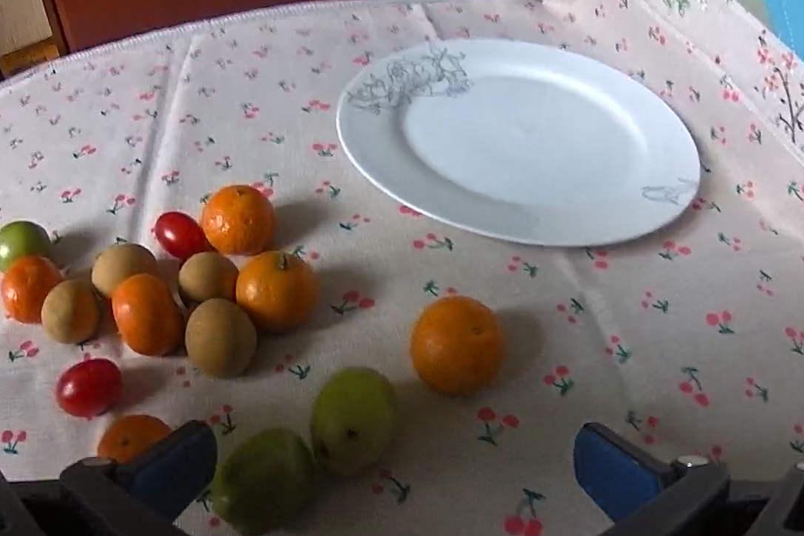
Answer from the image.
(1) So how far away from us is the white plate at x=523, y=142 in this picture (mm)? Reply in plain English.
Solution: The white plate at x=523, y=142 is at a depth of 294 mm.
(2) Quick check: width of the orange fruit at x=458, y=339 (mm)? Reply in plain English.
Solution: The real width of the orange fruit at x=458, y=339 is roughly 33 mm.
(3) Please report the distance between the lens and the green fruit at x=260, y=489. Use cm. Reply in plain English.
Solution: The depth of the green fruit at x=260, y=489 is 15.6 cm.
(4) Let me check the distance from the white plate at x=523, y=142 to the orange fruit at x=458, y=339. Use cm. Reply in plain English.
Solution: The direct distance between the white plate at x=523, y=142 and the orange fruit at x=458, y=339 works out to 15.8 cm.
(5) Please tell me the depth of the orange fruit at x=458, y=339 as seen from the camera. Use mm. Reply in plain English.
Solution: The distance from the camera to the orange fruit at x=458, y=339 is 183 mm.
